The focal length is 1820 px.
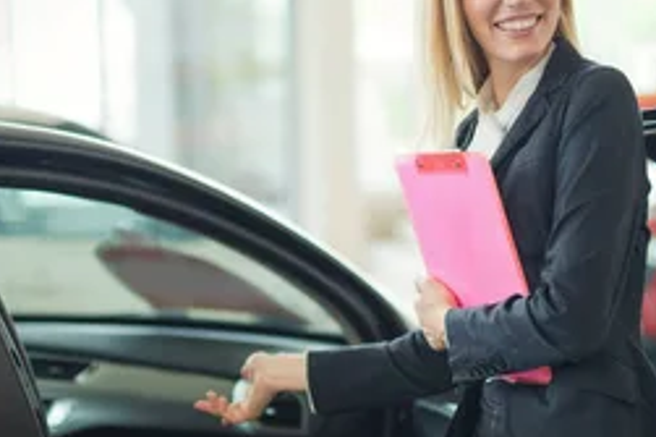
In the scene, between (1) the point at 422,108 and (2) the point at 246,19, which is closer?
(1) the point at 422,108

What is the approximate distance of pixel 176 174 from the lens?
8.05 ft

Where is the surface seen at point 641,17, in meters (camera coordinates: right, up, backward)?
(3.09, 1.99, -17.95)

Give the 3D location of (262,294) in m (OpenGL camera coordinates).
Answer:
(-0.19, -0.22, -5.25)

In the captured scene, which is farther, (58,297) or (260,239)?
(58,297)

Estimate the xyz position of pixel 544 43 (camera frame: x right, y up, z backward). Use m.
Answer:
(0.27, 0.22, -2.25)

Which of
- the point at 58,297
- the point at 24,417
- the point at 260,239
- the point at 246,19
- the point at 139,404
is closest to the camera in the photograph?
the point at 24,417

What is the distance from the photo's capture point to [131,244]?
5.70m

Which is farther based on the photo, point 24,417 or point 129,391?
point 129,391

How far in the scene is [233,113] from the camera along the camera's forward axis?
1257 centimetres

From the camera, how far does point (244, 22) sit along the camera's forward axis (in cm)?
1244

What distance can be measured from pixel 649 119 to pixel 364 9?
1498 cm

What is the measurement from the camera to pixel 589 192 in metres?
2.09

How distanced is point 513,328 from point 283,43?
1052 centimetres

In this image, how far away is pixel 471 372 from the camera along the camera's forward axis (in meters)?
2.16

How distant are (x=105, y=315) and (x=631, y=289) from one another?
157 centimetres

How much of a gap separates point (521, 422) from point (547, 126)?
35 centimetres

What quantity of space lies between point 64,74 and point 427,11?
9.94 meters

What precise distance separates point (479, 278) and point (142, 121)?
1032cm

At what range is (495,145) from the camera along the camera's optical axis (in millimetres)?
2251

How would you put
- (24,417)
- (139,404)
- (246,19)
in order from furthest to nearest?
(246,19)
(139,404)
(24,417)

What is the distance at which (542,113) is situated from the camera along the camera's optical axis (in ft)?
7.17

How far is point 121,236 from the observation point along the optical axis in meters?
6.52
